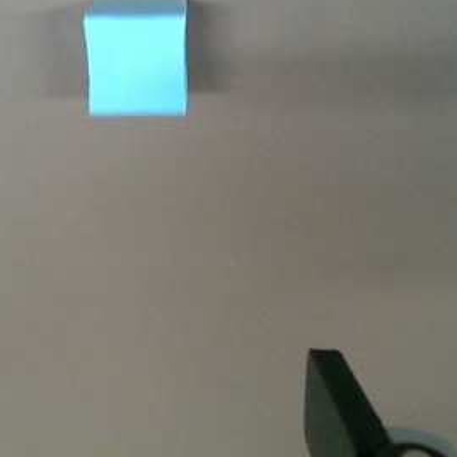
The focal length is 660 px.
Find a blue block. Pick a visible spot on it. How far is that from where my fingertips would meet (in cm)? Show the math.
Where the fingertips would meet: at (112, 386), depth ≈ 16.4 cm
Blue block: at (135, 36), depth ≈ 38.9 cm
Ahead = object depth − fingertip depth = 38.9 − 16.4 = 22.5 cm
Right of the fingertips ≈ 0.0 cm
Down from the fingertips ≈ -12.1 cm
Distance = √(ahead² + right² + down²) = √(22.5² + 0.0² + (-12.1)²) = 25.5 cm
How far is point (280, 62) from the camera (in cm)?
44.8
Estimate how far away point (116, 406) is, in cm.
56.0
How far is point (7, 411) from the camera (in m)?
0.57
